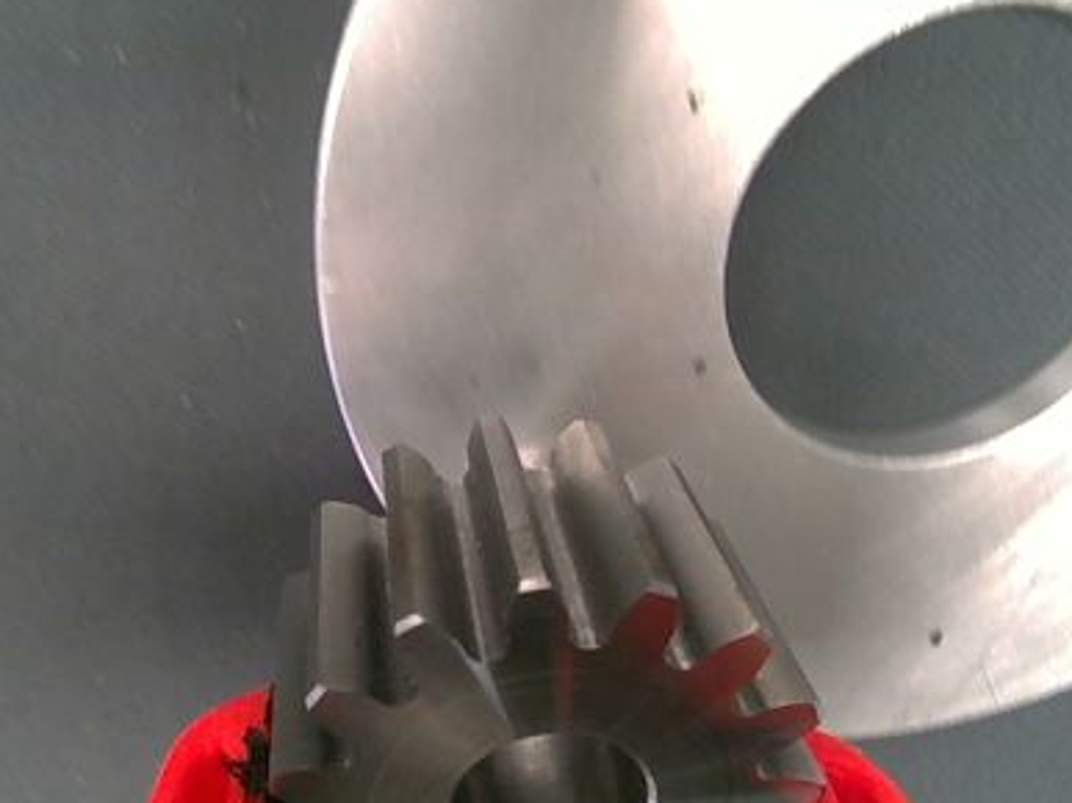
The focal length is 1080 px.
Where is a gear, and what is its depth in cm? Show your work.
Location: (541, 718)
Opposite edges: (273, 733), (793, 666)
Span in pixels = √((793 - 273)² + (733 - 666)²) = 524 px
Physical span ≈ 3.9 cm
Distance = focal length × physical span / span in pixels = 1080 × 3.9 / 524 = 8.0 cm
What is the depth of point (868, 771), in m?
0.084
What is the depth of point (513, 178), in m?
0.109
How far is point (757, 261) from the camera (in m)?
0.121
